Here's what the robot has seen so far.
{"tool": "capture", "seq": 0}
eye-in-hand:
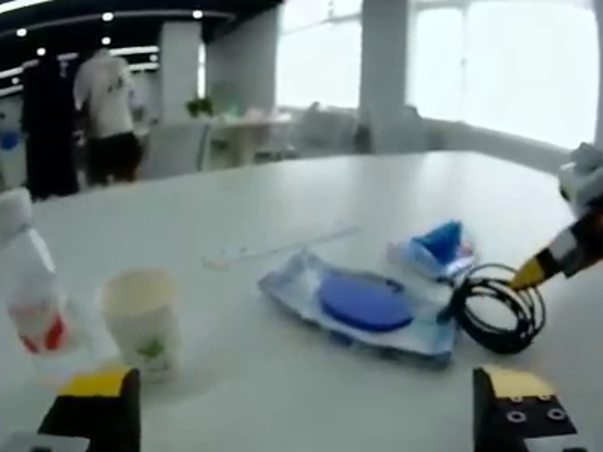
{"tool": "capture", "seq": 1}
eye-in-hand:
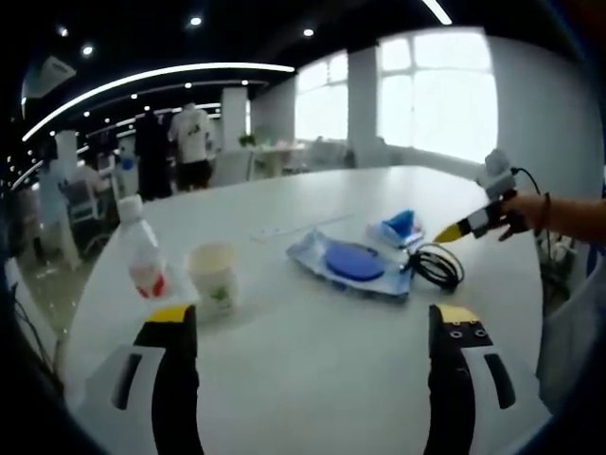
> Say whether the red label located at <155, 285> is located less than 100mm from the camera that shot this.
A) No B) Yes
A
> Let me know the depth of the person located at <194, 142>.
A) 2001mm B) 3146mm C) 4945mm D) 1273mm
A
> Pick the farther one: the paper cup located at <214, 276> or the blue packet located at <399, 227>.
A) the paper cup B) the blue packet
B
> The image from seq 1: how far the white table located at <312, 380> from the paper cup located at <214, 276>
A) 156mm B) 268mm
A
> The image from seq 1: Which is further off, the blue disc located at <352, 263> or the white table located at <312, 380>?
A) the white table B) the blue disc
B
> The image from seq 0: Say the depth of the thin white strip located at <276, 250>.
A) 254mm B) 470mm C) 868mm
B
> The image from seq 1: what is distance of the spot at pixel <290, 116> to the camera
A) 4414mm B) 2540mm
A
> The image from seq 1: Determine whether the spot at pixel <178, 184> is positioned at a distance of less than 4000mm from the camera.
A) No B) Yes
B
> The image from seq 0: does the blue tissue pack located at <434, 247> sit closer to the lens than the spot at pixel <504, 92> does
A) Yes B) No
A
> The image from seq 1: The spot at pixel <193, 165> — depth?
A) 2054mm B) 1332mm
A
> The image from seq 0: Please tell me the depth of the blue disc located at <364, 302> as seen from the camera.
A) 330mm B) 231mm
A
